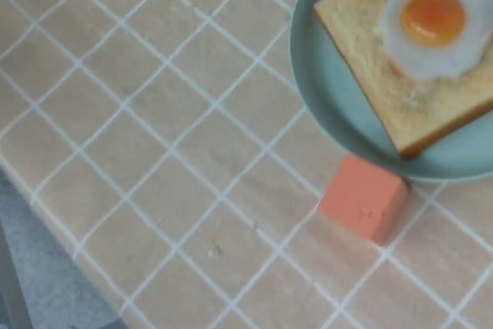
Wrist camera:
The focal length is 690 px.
Scanning the photo from the right edge inward, does the fried egg at pixel (443, 14) show up earlier than the orange-red block at pixel (365, 197)?
Answer: yes
If a cover slid in from the right edge of the image, would the fried egg at pixel (443, 14) be hidden before or after the orange-red block at pixel (365, 197)?
Answer: before
If the photo were flipped upside down, which of the fried egg at pixel (443, 14) or the orange-red block at pixel (365, 197) would end up nearer the bottom edge?
Answer: the fried egg
Printing this photo line by line beginning at the top, would the fried egg at pixel (443, 14) start printing earlier than the orange-red block at pixel (365, 197)?
Answer: yes
